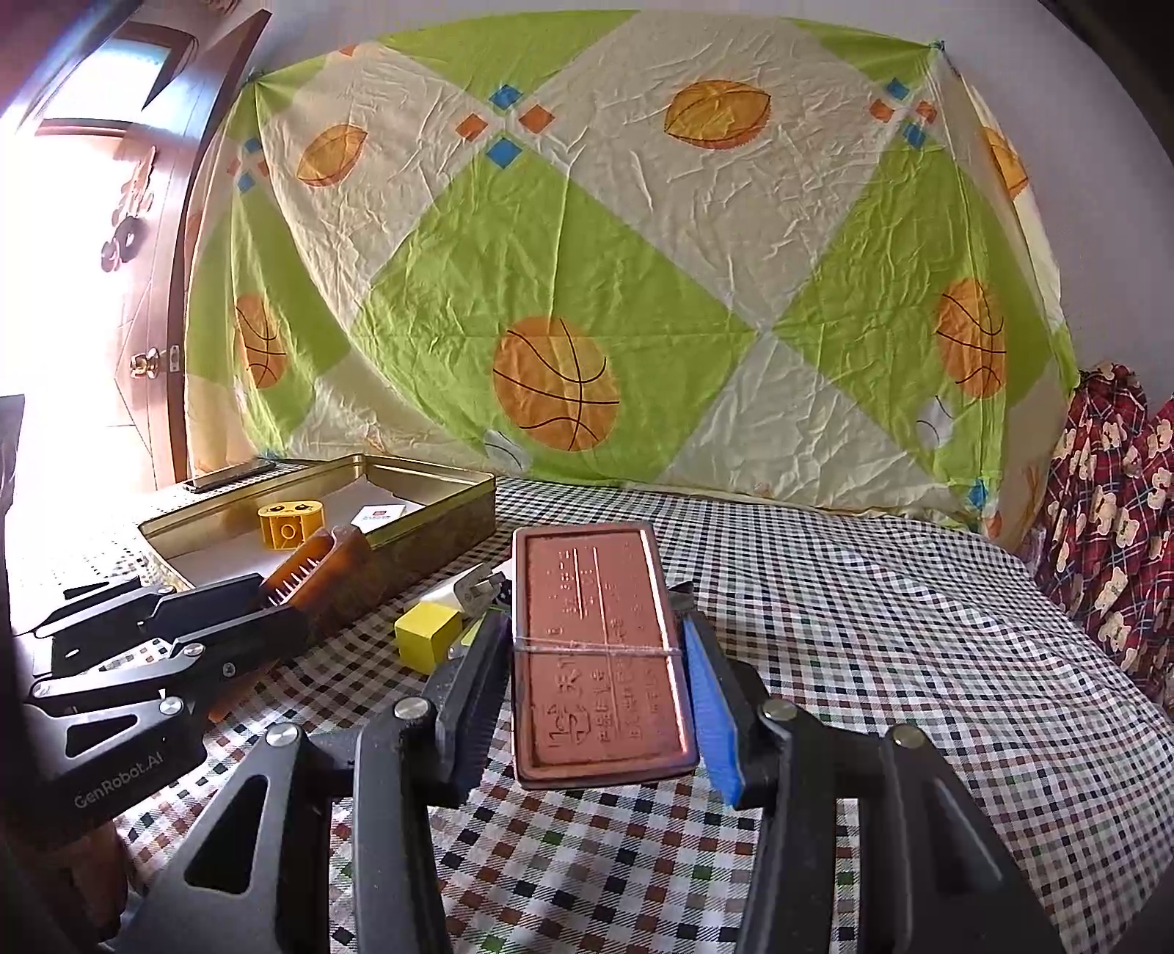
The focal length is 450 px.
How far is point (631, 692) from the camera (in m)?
0.100
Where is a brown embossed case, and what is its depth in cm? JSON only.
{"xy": [601, 697], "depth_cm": 9.9}
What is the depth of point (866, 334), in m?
0.435
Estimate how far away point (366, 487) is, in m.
0.458
